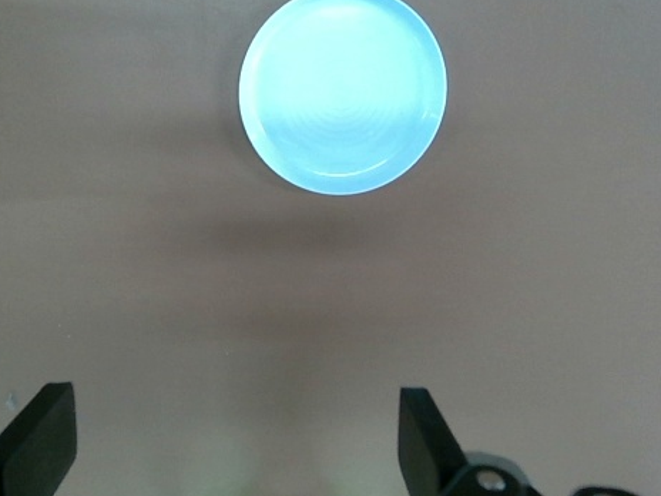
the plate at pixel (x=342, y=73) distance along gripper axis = 0.356 m
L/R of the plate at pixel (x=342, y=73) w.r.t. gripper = right
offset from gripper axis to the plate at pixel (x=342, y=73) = right: 0.072 m and up: 0.135 m
